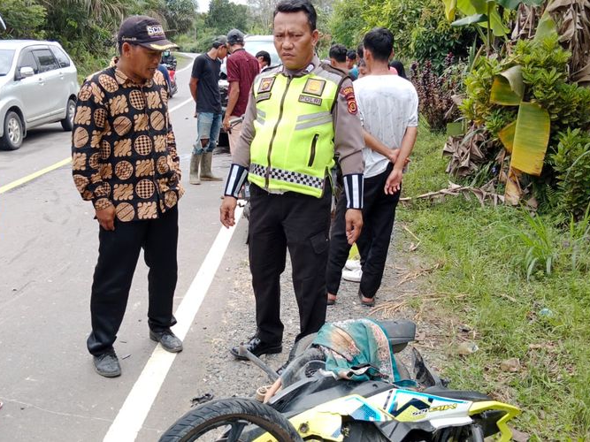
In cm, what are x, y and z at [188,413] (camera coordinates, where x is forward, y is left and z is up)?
(207, 36, -65)

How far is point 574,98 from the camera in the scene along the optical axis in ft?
18.6

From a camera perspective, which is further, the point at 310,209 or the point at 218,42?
the point at 218,42

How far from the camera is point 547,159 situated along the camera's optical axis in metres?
6.02

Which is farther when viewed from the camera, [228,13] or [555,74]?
[228,13]

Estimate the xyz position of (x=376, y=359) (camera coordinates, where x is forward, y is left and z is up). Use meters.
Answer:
(2.56, -0.34, -0.57)

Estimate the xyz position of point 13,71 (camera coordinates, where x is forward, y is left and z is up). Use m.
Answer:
(10.68, 4.92, 2.62)

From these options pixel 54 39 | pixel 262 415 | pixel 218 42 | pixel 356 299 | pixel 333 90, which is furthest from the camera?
pixel 54 39

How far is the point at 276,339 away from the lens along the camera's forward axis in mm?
3875

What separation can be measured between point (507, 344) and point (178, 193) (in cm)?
227

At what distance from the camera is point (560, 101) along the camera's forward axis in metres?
5.72

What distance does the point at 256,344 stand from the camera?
3855 millimetres

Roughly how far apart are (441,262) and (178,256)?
2363 mm

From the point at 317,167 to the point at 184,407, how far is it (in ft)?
4.88

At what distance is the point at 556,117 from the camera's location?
18.9 ft

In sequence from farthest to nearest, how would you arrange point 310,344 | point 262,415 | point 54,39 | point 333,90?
1. point 54,39
2. point 333,90
3. point 310,344
4. point 262,415

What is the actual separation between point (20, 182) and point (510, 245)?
6242 millimetres

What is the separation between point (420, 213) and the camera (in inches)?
262

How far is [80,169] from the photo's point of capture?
3.35m

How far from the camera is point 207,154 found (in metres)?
8.39

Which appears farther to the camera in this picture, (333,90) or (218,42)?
(218,42)

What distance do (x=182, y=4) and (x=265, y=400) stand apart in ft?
177

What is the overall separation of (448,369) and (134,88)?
8.06 ft
